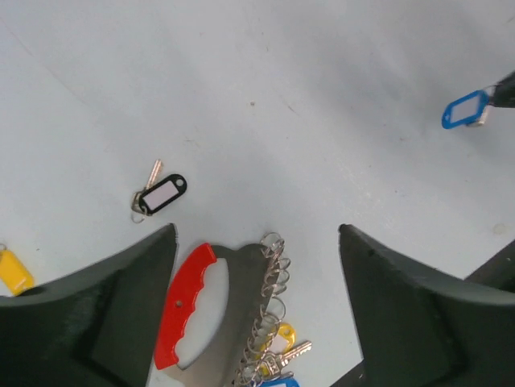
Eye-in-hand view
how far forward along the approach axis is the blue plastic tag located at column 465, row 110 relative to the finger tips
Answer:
0.108 meters
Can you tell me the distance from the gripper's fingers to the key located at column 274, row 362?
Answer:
0.179 meters
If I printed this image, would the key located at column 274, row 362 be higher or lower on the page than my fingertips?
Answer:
lower
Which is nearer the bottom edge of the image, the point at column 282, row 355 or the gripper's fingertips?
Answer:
the point at column 282, row 355
